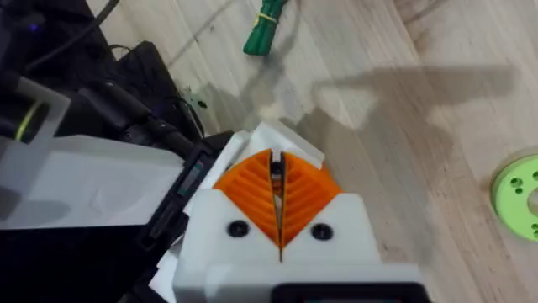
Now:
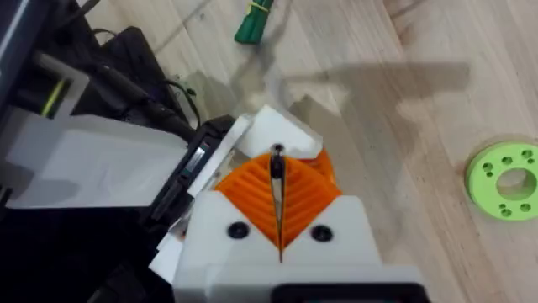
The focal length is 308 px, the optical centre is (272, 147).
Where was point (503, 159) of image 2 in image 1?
[535, 174]
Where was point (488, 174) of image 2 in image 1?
[518, 190]
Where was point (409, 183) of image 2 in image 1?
[429, 199]
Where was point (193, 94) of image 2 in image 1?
[204, 107]
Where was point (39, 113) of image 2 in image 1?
[14, 138]
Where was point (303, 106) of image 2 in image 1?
[315, 118]
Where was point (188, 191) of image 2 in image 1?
[184, 211]
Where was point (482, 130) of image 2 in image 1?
[510, 142]
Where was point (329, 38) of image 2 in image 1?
[340, 47]
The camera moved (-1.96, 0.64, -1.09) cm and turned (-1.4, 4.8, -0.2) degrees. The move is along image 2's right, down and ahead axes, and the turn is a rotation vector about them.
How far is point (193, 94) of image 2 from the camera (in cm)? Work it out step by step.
In image 1: (204, 107)
Lens distortion: small
Corrected for the turn = (204, 107) rotated by (1.4, -4.8, 0.2) degrees = (176, 98)
Parallax in x = 176 - 193 = -17 px
Pixels from centre = 176 - 272 = -96 px
Depth = (focal length · move right - pixels from centre · move ahead) / parallax = (308 · (-1.96) - (-96) · (-1.09)) / (-17) = (-603.68 - 104.64) / (-17) = -708.32 / (-17) = 41.7 cm
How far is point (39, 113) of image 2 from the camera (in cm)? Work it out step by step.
In image 1: (14, 138)
Lens distortion: small
Corrected for the turn = (14, 138) rotated by (1.4, -4.8, 0.2) degrees = (-34, 128)
Parallax in x = -34 - 39 = -73 px
Pixels from centre = -34 - 272 = -306 px
Depth = (focal length · move right - pixels from centre · move ahead) / parallax = (308 · (-1.96) - (-306) · (-1.09)) / (-73) = (-603.68 - 333.54) / (-73) = -937.22 / (-73) = 12.8 cm
